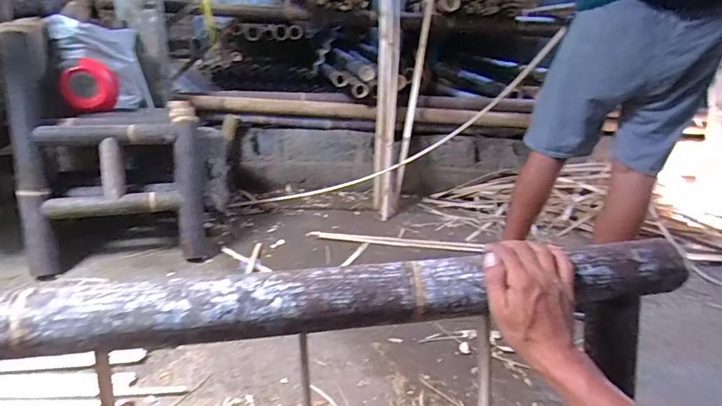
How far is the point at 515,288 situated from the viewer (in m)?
0.471

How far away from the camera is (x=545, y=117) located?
50.41 inches

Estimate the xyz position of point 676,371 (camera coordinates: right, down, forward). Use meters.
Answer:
(0.837, 0.449, 1.158)

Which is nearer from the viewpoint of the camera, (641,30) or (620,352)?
(620,352)

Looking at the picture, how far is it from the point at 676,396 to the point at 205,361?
1173mm

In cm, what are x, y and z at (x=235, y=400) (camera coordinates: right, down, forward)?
(-28.5, 45.0, 99.1)

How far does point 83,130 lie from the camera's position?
4.523 feet

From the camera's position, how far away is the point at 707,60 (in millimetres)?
1025

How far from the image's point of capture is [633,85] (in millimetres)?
1124

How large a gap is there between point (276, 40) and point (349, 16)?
576mm

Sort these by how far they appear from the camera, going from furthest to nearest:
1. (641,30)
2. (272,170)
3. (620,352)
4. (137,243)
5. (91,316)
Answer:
(272,170) > (137,243) > (641,30) > (620,352) > (91,316)

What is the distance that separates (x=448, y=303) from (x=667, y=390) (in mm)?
974

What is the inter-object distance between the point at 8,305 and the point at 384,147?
5.426 feet

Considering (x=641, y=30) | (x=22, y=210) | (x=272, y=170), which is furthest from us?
(x=272, y=170)

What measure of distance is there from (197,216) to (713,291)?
5.883 ft

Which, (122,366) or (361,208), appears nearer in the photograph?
(122,366)

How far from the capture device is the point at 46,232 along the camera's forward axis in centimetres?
135.8

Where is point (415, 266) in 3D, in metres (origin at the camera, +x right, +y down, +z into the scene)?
(0.063, 0.074, 0.506)

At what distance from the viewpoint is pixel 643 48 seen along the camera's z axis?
3.453ft

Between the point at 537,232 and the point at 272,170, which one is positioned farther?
the point at 272,170

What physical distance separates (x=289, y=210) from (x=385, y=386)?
3.530 ft

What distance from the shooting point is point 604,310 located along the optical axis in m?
0.562

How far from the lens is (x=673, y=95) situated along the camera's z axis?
108.9 cm
